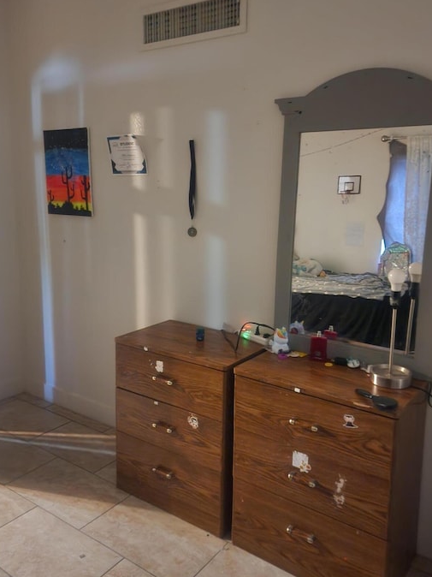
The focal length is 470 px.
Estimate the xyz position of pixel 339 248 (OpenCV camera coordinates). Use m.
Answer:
(0.50, -0.16, 1.88)

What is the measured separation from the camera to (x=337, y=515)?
165cm

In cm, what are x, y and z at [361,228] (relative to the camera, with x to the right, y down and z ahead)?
(57, -24, 181)

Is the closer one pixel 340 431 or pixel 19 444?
pixel 340 431

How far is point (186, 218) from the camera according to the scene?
2361 millimetres

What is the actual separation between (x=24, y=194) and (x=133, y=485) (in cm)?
195

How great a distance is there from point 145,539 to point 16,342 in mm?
1853

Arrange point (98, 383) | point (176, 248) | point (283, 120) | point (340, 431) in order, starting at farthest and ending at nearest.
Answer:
point (98, 383) → point (176, 248) → point (283, 120) → point (340, 431)

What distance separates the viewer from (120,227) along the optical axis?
2.64 metres

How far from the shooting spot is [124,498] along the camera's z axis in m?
2.26

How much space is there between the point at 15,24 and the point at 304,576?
10.8ft

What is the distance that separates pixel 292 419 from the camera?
1.70 m

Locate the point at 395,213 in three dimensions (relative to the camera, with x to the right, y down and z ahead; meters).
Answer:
(0.67, -0.28, 1.72)

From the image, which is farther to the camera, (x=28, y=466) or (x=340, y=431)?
(x=28, y=466)

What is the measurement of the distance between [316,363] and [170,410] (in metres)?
0.66

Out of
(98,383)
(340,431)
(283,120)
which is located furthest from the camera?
(98,383)

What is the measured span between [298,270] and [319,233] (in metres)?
0.18

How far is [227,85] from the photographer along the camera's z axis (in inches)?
83.2

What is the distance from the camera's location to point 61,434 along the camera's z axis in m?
2.82

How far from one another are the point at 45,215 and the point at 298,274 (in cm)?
180

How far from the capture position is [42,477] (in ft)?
7.92

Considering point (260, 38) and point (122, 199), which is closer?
point (260, 38)

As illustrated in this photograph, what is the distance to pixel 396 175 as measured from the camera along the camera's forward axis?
171 cm
